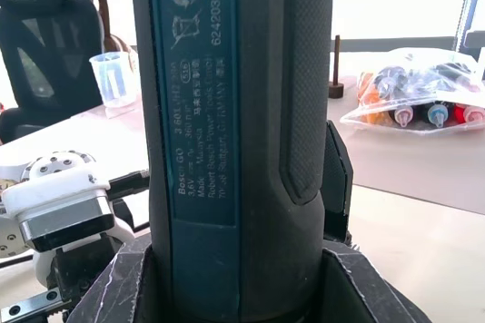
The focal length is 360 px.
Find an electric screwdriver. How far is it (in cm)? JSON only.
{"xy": [234, 59], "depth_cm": 5.8}
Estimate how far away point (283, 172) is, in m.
0.063
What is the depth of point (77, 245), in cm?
19.2
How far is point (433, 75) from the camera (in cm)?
46.6
